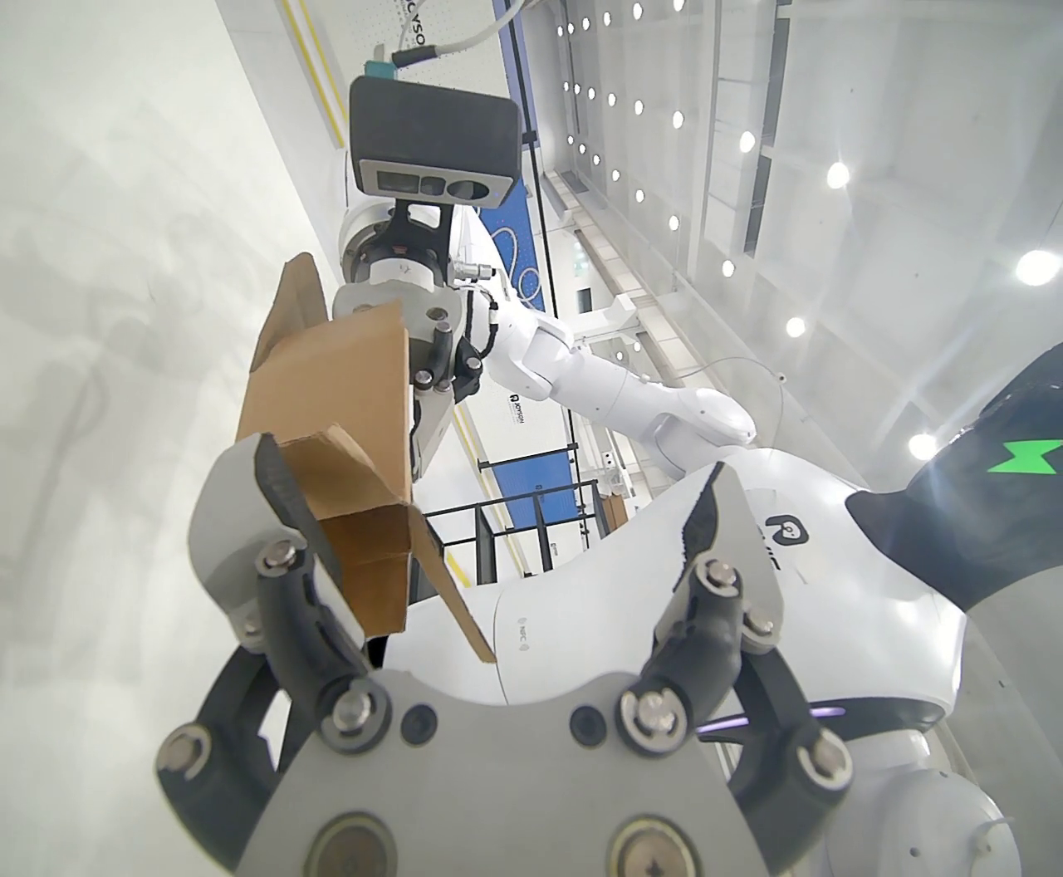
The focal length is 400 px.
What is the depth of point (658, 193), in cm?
524.5
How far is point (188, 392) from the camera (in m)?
0.303
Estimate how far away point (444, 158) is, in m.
0.147
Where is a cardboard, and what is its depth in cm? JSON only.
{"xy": [326, 384], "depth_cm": 16.5}
